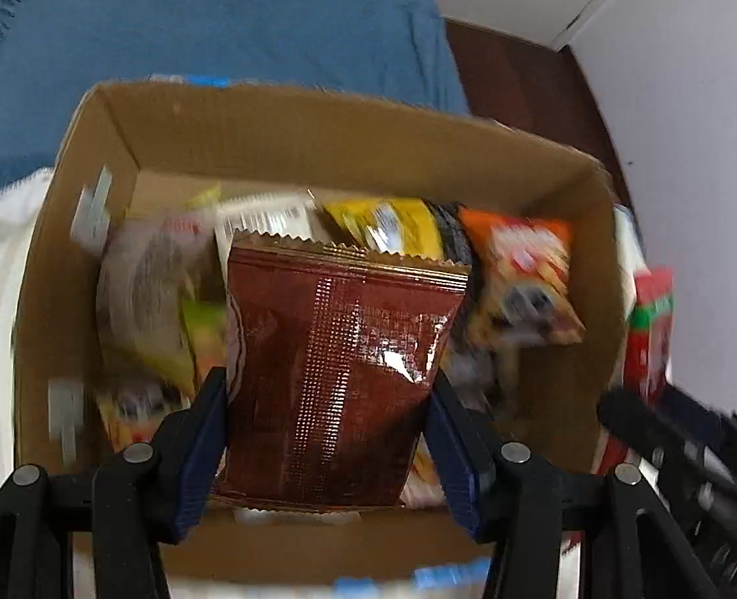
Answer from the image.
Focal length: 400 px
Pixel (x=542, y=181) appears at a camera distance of 26.3 cm.
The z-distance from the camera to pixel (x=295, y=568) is 16.9 cm.
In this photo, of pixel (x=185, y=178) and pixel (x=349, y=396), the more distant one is pixel (x=185, y=178).
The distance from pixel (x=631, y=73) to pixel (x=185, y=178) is 192.0 cm.
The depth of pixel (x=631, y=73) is 130.4 cm.
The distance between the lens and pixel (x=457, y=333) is 26.3 cm.
